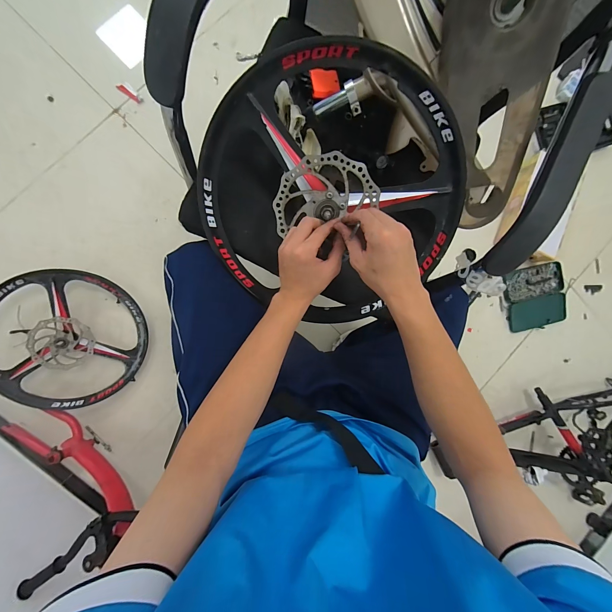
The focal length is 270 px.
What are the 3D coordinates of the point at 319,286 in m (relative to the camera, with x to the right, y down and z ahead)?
(0.020, -0.028, 0.391)

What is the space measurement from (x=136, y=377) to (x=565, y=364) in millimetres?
1643

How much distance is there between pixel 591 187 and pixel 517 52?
1.059 meters

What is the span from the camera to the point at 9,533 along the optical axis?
60.9cm

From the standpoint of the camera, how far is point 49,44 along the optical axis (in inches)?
32.99

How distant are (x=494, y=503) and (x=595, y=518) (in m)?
1.516

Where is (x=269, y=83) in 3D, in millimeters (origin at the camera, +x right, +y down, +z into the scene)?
(-51, -309, 380)

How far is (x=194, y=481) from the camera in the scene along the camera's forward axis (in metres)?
0.267

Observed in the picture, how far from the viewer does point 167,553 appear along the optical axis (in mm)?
215

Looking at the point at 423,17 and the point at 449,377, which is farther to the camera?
the point at 423,17

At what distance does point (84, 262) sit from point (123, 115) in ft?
1.605

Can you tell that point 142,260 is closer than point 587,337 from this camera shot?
Yes

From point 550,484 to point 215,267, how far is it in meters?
1.618

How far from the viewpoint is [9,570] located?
0.593 meters

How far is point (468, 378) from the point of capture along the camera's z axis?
330 millimetres

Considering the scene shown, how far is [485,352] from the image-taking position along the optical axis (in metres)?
1.074

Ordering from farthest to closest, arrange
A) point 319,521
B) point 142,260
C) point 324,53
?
point 142,260 > point 324,53 > point 319,521

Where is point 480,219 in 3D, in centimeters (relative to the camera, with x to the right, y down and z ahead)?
(30.3, -15.0, 47.4)

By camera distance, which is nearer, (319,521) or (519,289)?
(319,521)

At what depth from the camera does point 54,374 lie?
90.8 centimetres

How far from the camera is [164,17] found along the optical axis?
0.942 feet

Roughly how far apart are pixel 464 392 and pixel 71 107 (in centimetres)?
127.8

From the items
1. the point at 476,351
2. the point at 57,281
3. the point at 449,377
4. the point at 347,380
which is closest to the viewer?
the point at 449,377
